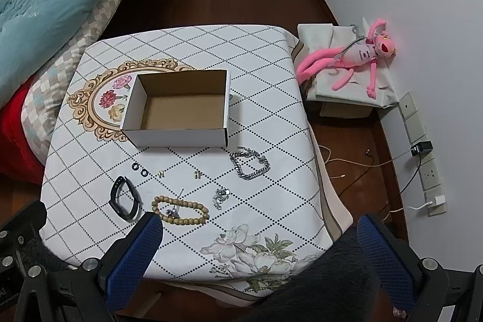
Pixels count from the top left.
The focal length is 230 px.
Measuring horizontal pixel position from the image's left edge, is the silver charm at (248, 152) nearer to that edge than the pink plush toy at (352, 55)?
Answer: Yes.
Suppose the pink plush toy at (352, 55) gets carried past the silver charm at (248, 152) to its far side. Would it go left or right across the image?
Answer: Left.
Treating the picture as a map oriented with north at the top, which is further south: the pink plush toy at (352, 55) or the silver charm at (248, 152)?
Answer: The silver charm.
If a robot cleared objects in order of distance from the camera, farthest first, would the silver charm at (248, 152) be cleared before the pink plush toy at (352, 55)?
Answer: No.
